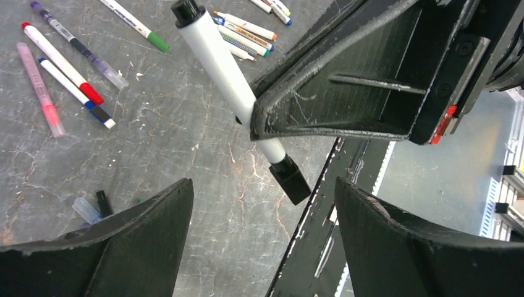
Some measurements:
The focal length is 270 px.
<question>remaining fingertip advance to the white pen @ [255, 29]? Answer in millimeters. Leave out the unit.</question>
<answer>361</answer>
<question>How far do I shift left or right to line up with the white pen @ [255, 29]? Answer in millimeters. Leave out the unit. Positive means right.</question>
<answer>-14</answer>
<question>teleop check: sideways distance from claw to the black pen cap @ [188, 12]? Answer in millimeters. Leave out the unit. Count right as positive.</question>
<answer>-19</answer>
